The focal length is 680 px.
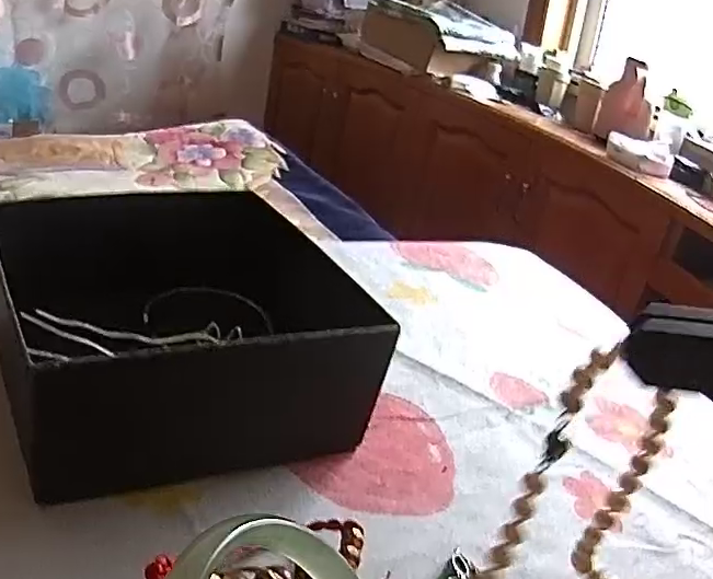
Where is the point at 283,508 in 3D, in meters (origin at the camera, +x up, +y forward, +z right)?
(-0.075, 0.221, -0.024)

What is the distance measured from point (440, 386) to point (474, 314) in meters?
0.092

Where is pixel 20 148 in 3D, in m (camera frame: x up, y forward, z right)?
(0.317, 1.241, -0.657)

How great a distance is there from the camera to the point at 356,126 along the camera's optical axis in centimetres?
203.3

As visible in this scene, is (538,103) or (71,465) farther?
(538,103)

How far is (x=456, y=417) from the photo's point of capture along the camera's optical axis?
30.0 cm

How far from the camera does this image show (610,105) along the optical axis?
63.74 inches

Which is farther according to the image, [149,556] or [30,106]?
[30,106]

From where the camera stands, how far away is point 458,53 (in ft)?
5.830

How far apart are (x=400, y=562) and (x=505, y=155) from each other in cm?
149.5

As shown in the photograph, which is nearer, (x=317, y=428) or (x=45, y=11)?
(x=317, y=428)

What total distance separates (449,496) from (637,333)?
11.0 cm

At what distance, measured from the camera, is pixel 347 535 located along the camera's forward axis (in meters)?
0.201

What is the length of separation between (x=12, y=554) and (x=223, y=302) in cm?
16.2

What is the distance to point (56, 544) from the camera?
0.179m

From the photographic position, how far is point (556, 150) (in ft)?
4.873

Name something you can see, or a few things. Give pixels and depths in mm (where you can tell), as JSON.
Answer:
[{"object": "strand", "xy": [599, 534]}, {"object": "open black box", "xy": [191, 338]}, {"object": "wooden cabinet", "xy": [502, 164], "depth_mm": 1620}]

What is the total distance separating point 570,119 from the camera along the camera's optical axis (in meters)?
1.794
